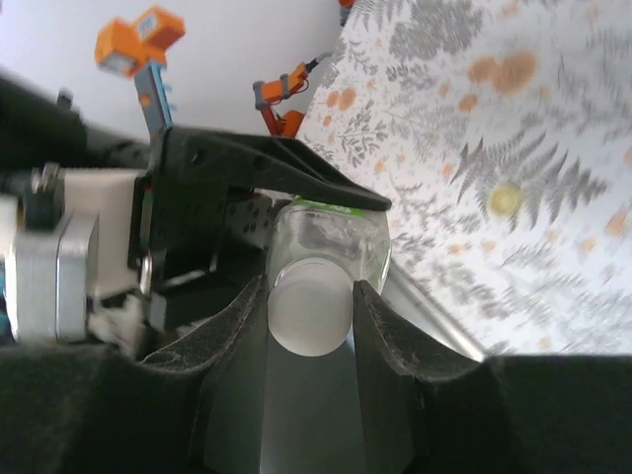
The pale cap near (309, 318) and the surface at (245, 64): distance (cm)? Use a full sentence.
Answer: The straight-line distance between the pale cap near (309, 318) and the surface at (245, 64) is 67 cm.
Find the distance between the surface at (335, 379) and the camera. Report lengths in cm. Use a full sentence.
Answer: The surface at (335, 379) has a depth from the camera of 56 cm.
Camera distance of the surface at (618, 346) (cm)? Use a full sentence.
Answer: The distance from the camera to the surface at (618, 346) is 31 cm.
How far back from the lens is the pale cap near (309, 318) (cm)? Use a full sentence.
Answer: The distance from the camera to the pale cap near (309, 318) comes out to 14 cm.
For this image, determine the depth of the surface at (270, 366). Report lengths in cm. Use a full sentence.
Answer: The camera sees the surface at (270, 366) at a depth of 70 cm.
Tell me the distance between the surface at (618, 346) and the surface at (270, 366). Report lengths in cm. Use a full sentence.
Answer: The straight-line distance between the surface at (618, 346) and the surface at (270, 366) is 53 cm.
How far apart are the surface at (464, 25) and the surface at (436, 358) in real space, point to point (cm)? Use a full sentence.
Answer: The distance from the surface at (464, 25) to the surface at (436, 358) is 52 cm.
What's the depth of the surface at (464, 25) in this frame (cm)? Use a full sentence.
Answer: In this image, the depth of the surface at (464, 25) is roughly 47 cm.
